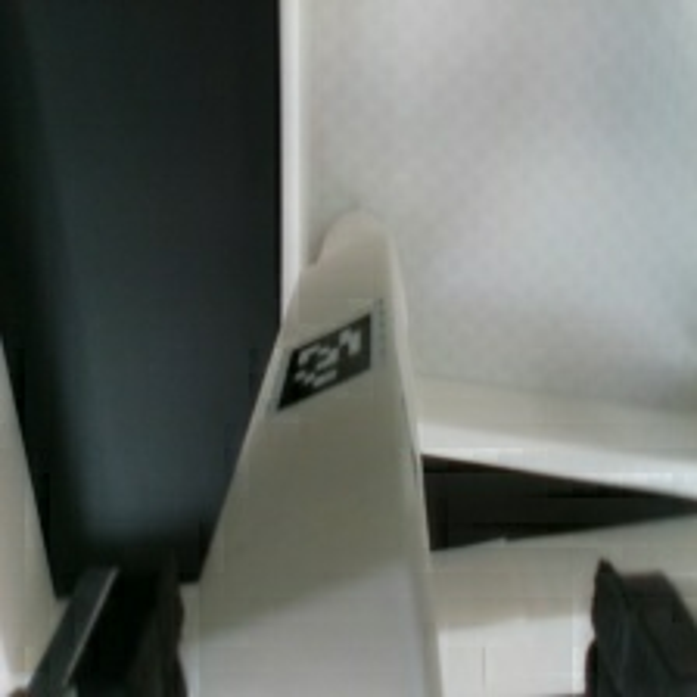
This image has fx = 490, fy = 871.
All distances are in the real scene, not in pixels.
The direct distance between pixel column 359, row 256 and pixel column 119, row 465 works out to 12.2 cm.
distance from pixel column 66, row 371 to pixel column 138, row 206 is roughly 5.3 cm
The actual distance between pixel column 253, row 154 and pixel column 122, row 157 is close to 5.0 cm.
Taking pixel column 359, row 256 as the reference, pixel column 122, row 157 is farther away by 2.5 cm.
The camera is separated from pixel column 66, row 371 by 20.3 cm.
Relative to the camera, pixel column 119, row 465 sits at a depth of 21.1 cm.
